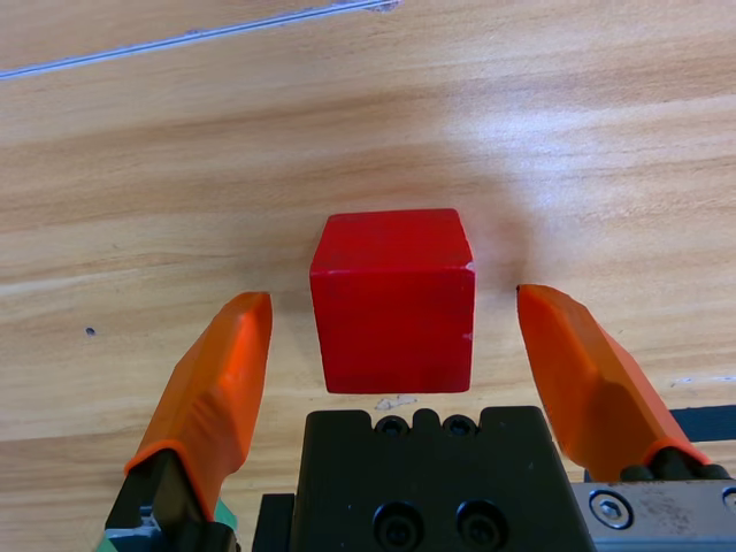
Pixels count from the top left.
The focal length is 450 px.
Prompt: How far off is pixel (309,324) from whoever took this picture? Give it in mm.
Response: 166 mm

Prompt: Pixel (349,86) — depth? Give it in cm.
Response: 12.5 cm

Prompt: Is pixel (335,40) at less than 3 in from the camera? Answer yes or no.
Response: No

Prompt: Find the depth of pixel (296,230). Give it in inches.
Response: 5.8 in

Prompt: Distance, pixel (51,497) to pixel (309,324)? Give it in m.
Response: 0.180 m

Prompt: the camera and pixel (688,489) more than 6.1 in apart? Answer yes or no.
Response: No

